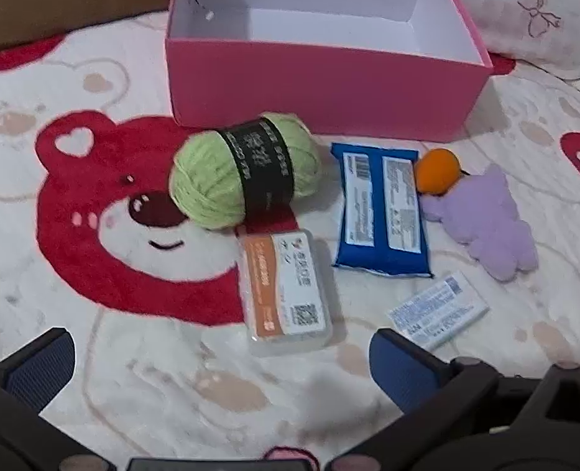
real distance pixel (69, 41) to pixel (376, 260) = 41.2 cm
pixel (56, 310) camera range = 31.4 cm
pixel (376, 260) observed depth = 36.0 cm
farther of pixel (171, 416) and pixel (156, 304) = Pixel (156, 304)
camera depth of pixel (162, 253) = 35.2 cm
